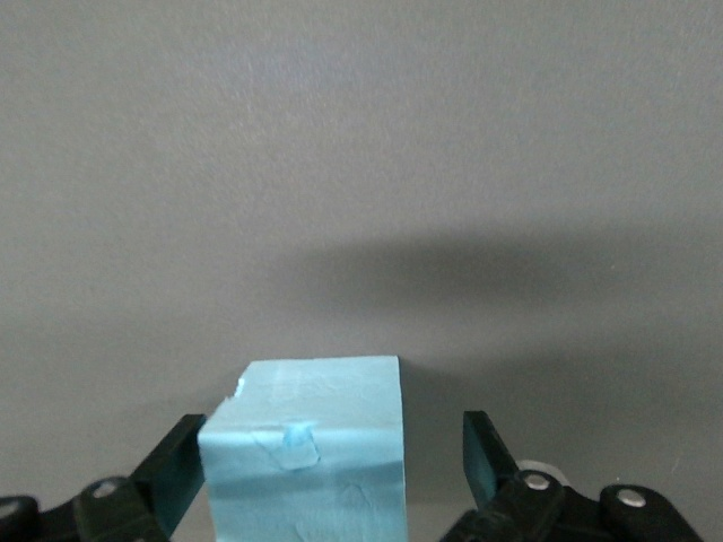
Q: does the blue block at (304,452) fall within 2.3 cm of gripper tips
Write 1 for yes and 0 for no.
A: 0
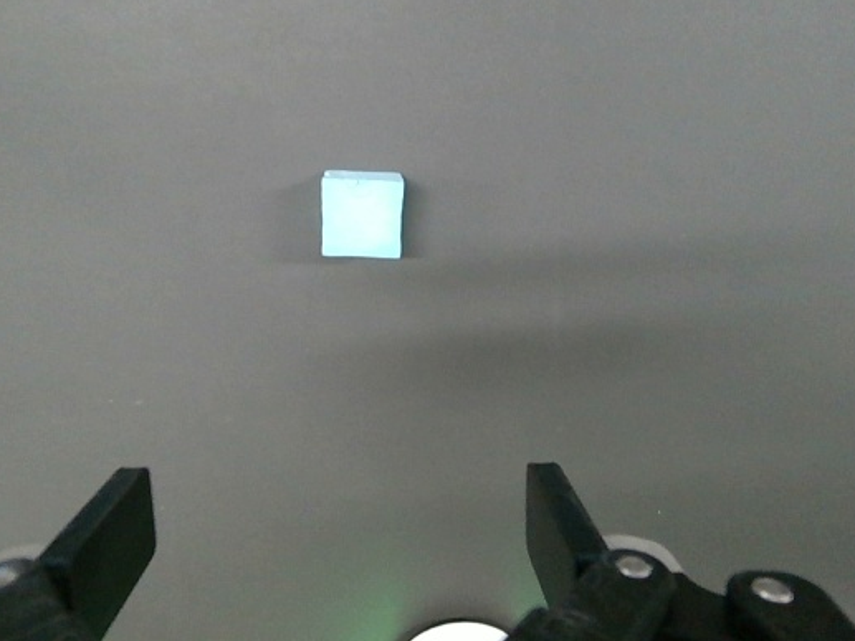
Q: does the blue block fall within 10 cm of gripper tips
Write 1 for yes and 0 for no.
A: 0
